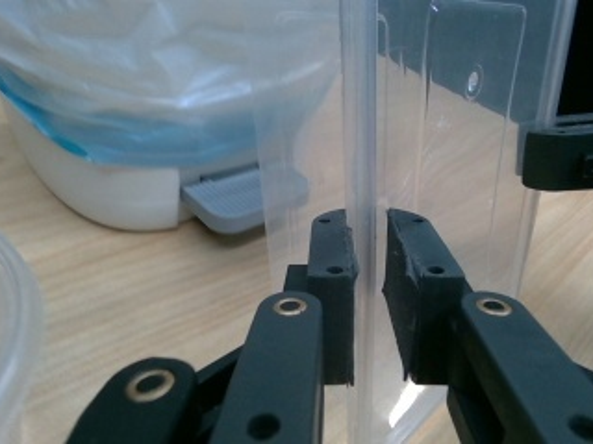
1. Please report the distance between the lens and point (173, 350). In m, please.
0.175 m
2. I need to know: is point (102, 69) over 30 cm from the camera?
no
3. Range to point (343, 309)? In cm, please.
8.0 cm
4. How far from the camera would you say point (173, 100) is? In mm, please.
169 mm
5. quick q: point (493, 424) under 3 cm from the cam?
no
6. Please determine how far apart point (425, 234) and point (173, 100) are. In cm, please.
12.4 cm
